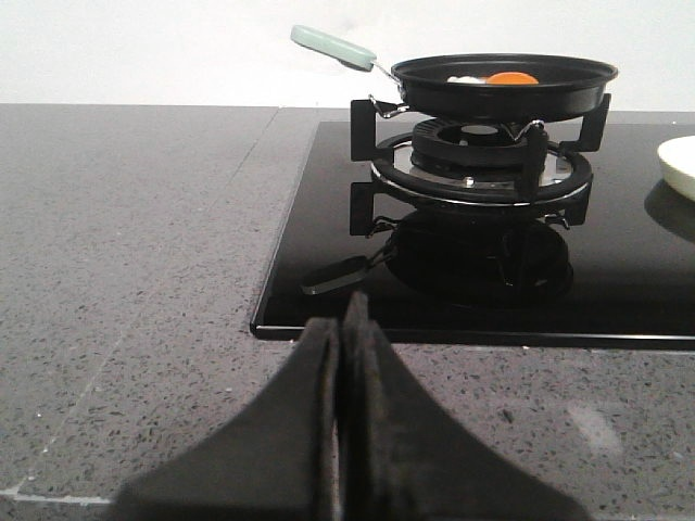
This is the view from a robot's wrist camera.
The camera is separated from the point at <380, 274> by 30 cm.
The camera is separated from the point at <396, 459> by 7 cm.
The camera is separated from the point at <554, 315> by 26 cm.
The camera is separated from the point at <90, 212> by 39 cm.
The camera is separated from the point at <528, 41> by 66 cm.
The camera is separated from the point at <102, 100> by 71 cm.
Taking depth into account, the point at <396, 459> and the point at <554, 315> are 22 cm apart.
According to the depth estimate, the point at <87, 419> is 20 cm from the camera.
